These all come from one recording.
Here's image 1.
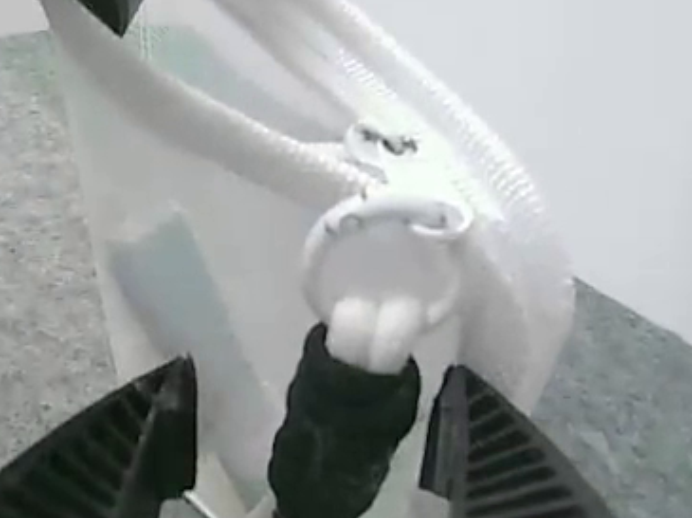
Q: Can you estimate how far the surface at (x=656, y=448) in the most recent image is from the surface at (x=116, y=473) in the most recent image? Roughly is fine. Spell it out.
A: Fourteen inches.
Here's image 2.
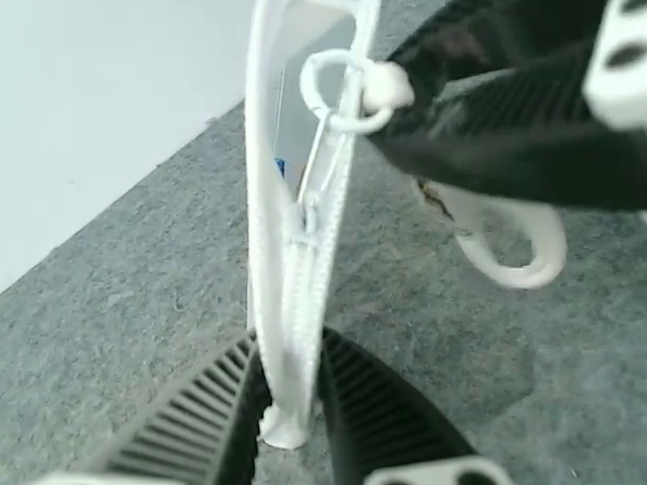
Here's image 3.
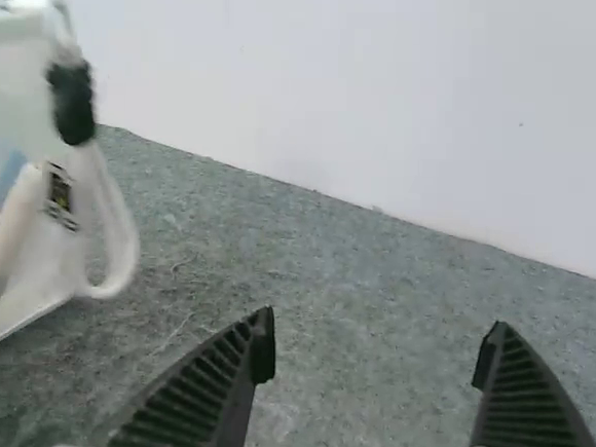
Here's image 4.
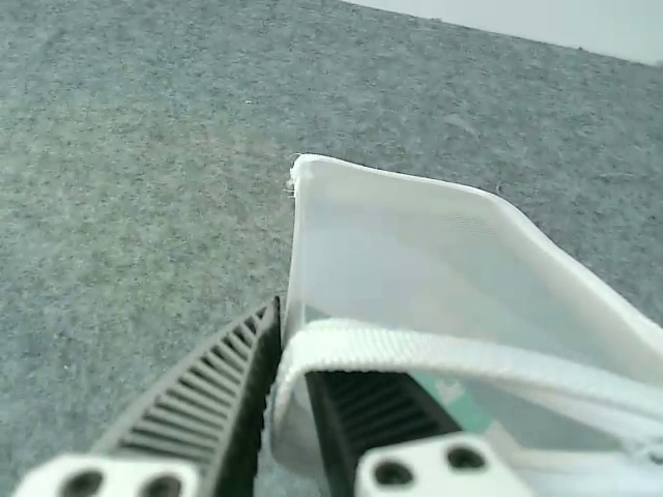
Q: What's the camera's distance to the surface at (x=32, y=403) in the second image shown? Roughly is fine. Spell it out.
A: Twelve inches.
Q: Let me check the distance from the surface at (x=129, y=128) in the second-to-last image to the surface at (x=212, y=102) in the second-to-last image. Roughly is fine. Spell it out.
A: Five inches.
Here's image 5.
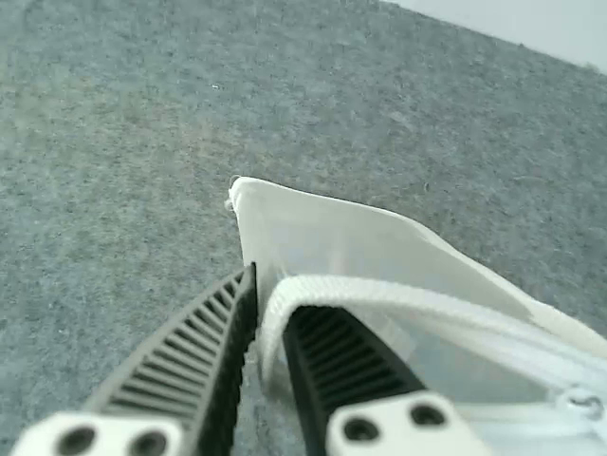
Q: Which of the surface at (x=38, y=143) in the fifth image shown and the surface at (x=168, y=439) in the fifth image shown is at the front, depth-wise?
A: The surface at (x=168, y=439) in the fifth image shown.
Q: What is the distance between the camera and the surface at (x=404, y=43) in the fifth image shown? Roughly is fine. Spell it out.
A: Fifteen inches.
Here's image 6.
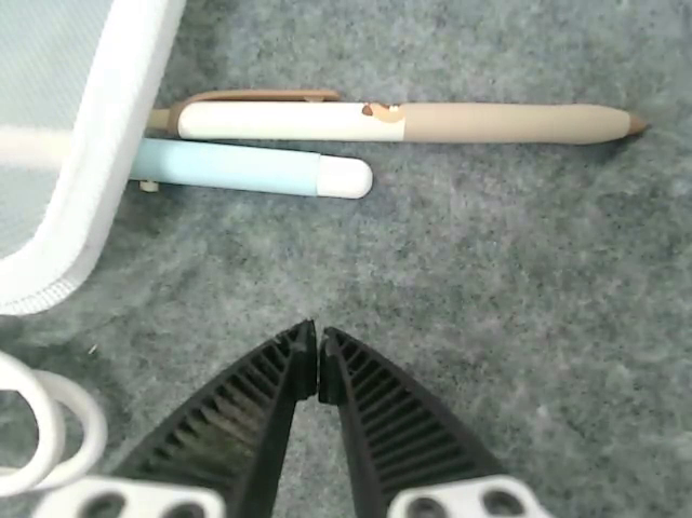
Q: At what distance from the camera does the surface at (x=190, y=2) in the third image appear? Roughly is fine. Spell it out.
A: Seventeen inches.
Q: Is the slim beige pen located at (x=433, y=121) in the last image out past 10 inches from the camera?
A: No.
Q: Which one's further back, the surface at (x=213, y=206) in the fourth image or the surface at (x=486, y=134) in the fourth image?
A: The surface at (x=486, y=134) in the fourth image.
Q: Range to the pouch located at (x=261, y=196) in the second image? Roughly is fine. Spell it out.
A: Four inches.
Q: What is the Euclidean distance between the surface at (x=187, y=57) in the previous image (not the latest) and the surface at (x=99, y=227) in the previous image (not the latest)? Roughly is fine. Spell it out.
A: Six inches.
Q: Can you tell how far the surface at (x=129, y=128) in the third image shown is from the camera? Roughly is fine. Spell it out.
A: Twenty-one inches.
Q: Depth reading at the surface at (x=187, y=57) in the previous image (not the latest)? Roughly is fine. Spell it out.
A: Fourteen inches.
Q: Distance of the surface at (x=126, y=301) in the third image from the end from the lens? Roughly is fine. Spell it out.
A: Ten inches.
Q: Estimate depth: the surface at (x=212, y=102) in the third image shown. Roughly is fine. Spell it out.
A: Nineteen inches.
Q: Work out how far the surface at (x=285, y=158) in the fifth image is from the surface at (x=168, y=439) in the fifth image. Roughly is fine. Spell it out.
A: Eleven inches.
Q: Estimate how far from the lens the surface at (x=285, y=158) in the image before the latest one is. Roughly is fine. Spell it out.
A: Thirteen inches.
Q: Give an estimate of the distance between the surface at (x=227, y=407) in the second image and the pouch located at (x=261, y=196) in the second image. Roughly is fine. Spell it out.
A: Two inches.
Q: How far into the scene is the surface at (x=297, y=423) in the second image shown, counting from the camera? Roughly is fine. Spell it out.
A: Five inches.
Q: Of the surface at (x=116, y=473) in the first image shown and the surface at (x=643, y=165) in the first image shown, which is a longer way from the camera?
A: The surface at (x=643, y=165) in the first image shown.
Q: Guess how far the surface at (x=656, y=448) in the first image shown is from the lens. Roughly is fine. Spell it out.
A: Sixteen inches.
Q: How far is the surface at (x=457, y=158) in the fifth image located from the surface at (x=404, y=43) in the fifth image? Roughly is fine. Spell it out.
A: Five inches.
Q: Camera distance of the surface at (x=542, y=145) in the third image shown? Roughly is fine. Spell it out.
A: Fifteen inches.
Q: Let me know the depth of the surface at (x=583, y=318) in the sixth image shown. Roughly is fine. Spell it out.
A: Five inches.
